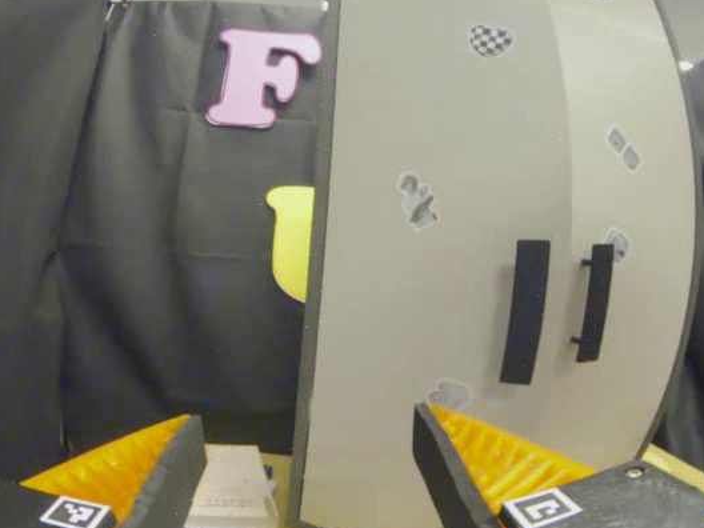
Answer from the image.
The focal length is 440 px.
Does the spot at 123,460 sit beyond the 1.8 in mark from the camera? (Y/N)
Y
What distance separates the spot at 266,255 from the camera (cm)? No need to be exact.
approximately 103 cm
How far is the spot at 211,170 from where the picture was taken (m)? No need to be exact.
approximately 1.01 m
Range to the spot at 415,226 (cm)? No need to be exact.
approximately 44 cm
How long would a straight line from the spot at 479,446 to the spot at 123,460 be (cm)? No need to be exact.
approximately 11 cm
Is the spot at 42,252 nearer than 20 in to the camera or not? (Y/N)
N
